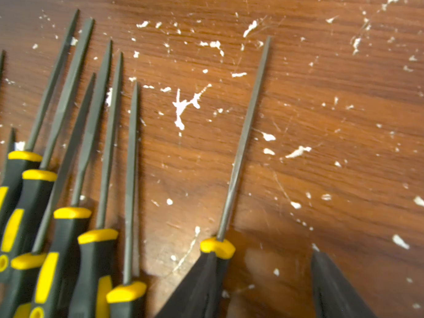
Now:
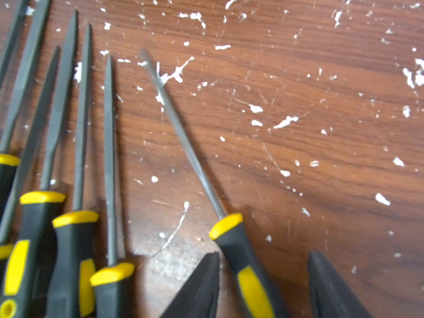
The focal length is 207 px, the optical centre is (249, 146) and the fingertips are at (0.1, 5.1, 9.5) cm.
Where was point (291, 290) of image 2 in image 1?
out of view
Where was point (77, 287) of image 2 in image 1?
[95, 303]
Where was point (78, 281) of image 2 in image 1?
[96, 298]
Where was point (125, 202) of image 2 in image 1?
[142, 222]
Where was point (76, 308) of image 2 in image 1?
out of view
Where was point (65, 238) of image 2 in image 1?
[88, 255]
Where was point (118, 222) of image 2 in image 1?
[134, 241]
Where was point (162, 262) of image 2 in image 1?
[172, 285]
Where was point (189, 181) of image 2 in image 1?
[200, 206]
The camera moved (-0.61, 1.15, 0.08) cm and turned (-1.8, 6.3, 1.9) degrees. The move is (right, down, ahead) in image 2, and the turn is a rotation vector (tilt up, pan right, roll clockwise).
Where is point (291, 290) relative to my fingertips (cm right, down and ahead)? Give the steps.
In image 1: out of view, so can't triangulate
Depth ≈ 10.0 cm
Right of the camera ≈ 2.0 cm
Down from the camera ≈ 6.5 cm
From the fingertips = (right, down, depth) - fingertips = (2.0, 6.5, 10.0) - (0.1, 5.1, 9.5) = (1.9, 1.4, 0.5) cm
Would closing now pinch that exact spot? maybe
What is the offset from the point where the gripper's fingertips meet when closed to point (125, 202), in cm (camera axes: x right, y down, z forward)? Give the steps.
In image 1: (142, 222)
Lens distortion: small
Corrected for the turn = (142, 222) rotated by (1.8, -6.3, -1.9) degrees = (115, 223)
Parallax in y = 223 - 202 = 21 px
Pixels from centre = 223 - 146 = 77 px
Depth = (focal length × move down - pixels from centre × move ahead) / parallax = (207 × 1.15 - 77 × 0.08) / 21 = (238.05 - 6.16) / 21 = 231.89 / 21 = 11.0 cm
Right of the camera ≈ -6.7 cm
Down from the camera ≈ 2.8 cm
From the fingertips = (right, down, depth) - fingertips = (-6.7, 2.8, 11.0) - (0.1, 5.1, 9.5) = (-6.8, -2.3, 1.5) cm
Would closing now pinch that exact spot? no
